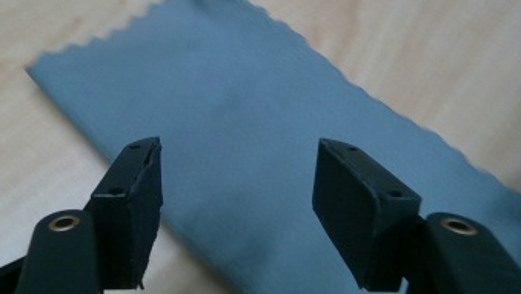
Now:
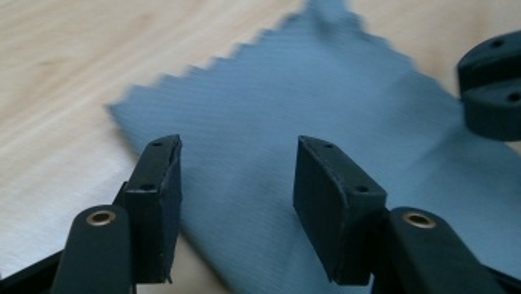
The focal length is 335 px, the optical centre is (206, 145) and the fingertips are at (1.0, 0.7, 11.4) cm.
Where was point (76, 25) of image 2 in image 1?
[18, 32]
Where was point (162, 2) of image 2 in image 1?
[89, 7]
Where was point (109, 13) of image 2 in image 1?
[46, 20]
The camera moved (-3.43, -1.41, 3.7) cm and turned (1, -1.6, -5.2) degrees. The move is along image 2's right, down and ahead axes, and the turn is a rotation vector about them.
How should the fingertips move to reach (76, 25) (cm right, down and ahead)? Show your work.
In image 1: (18, 32)
Lens distortion: small
Without the rotation = (18, 32) rotated by (-1, 1.6, 5.2) degrees = (42, 24)
Disparity in x = 42 - 76 = -34 px
Pixels from centre = 42 - 206 = -164 px
Depth = (focal length * move right - pixels from centre * move ahead) / disparity = (335 * (-3.43) - (-164) * 3.7) / (-34) = (-1149.05 - (-606.8)) / (-34) = -542.25 / (-34) = 15.9 cm
Right of the camera = (x - centre x) * depth / focal length = (76 - 206) * 15.9 / 335 = -6.2 cm
Down from the camera = (y - centre y) * depth / focal length = (25 - 145) * 15.9 / 335 = -5.7 cm
From the fingertips = (right, down, depth) - fingertips = (-6.2, -5.7, 15.9) - (1.0, 0.7, 11.4) = (-7.2, -6.4, 4.5) cm
Is that point where the fingertips would close? no
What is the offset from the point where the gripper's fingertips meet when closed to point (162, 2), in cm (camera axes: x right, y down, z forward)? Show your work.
In image 1: (89, 7)
Lens distortion: small
Without the rotation = (89, 7) rotated by (-1, 1.6, 5.2) degrees = (113, 6)
Disparity in x = 113 - 162 = -49 px
Pixels from centre = 113 - 206 = -93 px
Depth = (focal length * move right - pixels from centre * move ahead) / disparity = (335 * (-3.43) - (-93) * 3.7) / (-49) = (-1149.05 - (-344.1)) / (-49) = -804.95 / (-49) = 16.4 cm
Right of the camera = (x - centre x) * depth / focal length = (162 - 206) * 16.4 / 335 = -2.2 cm
Down from the camera = (y - centre y) * depth / focal length = (2 - 145) * 16.4 / 335 = -7.0 cm
From the fingertips = (right, down, depth) - fingertips = (-2.2, -7.0, 16.4) - (1.0, 0.7, 11.4) = (-3.2, -7.7, 5.0) cm
Is that point where the fingertips would close? no
